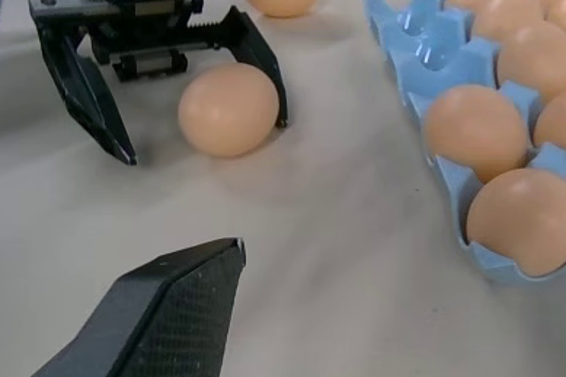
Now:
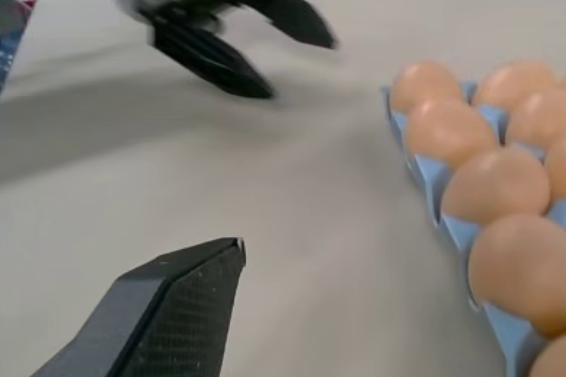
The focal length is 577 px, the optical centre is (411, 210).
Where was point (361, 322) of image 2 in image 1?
[341, 182]
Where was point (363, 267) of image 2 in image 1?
[342, 142]
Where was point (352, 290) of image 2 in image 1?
[333, 159]
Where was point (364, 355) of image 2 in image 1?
[343, 206]
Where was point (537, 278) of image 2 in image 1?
[483, 138]
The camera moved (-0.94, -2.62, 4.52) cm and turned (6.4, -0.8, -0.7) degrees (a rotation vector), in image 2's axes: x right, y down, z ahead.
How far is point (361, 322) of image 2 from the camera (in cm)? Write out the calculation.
In image 1: (341, 182)
Lens distortion: small
Without the rotation = (341, 182) rotated by (-6.4, 0.8, 0.7) degrees = (349, 246)
Parallax in y = 246 - 322 = -76 px
Pixels from centre = 246 - 210 = 36 px
Depth = (focal length * move down - pixels from centre * move ahead) / parallax = (577 * (-2.62) - 36 * 4.52) / (-76) = (-1511.74 - 162.72) / (-76) = -1674.46 / (-76) = 22.0 cm
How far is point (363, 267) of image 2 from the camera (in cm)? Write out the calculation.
In image 1: (342, 142)
Lens distortion: small
Without the rotation = (342, 142) rotated by (-6.4, 0.8, 0.7) degrees = (351, 206)
Parallax in y = 206 - 267 = -61 px
Pixels from centre = 206 - 210 = -4 px
Depth = (focal length * move down - pixels from centre * move ahead) / parallax = (577 * (-2.62) - (-4) * 4.52) / (-61) = (-1511.74 - (-18.08)) / (-61) = -1493.66 / (-61) = 24.5 cm
